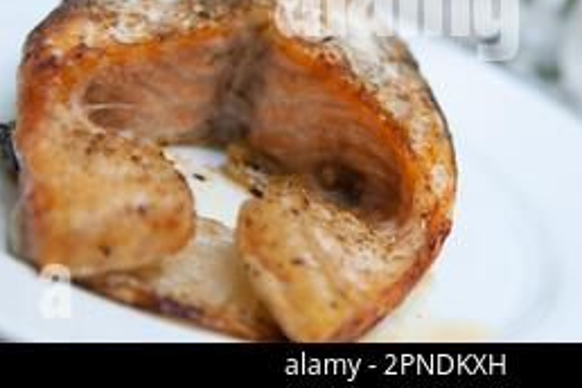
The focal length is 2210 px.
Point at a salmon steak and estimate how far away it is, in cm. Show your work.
Position in the image: (256, 102)
Edge pixels: (21, 66), (445, 237)
Size in the image = sqrt((445 - 21)**2 + (237 - 66)**2) = 457 px
Physical size ~ 11.7 cm
Depth = focal length * physical size / size in the image = 2210 * 11.7 / 457 = 56.6 cm
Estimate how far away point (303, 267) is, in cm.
52.2
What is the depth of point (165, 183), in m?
0.521
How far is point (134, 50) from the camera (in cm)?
56.8
